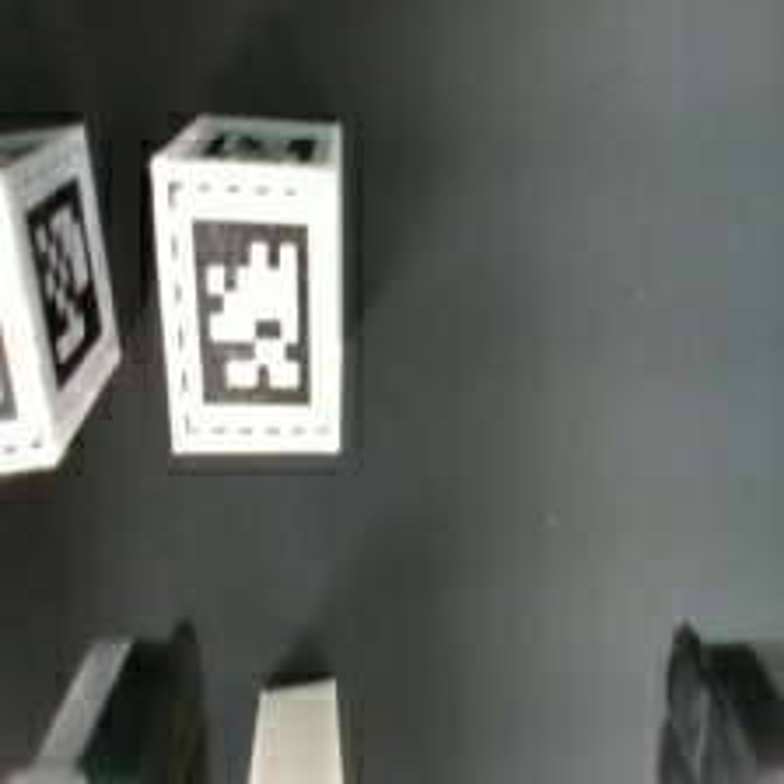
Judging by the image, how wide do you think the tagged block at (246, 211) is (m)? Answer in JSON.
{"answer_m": 0.032}
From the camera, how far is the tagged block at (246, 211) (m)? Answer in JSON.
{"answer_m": 0.099}
